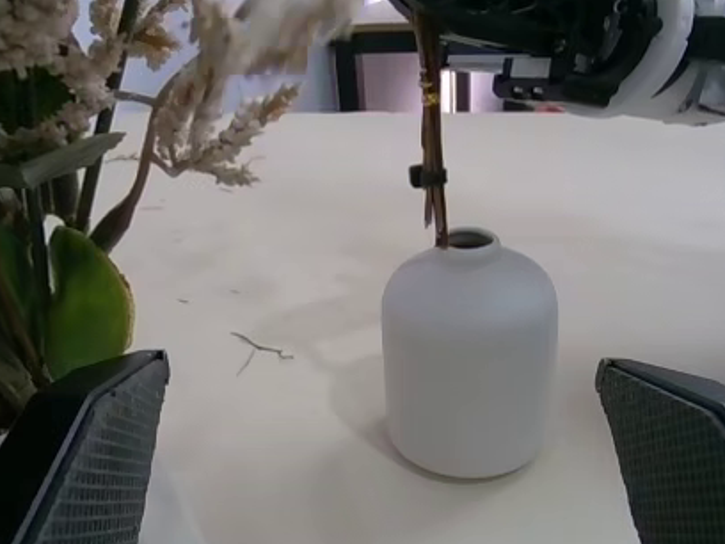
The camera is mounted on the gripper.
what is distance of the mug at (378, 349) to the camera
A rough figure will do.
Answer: Mug not found.
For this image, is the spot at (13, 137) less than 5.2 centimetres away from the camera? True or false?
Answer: False.
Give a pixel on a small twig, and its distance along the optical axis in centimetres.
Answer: (258, 347), 43 centimetres
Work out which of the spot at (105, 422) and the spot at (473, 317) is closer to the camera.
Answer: The spot at (105, 422).
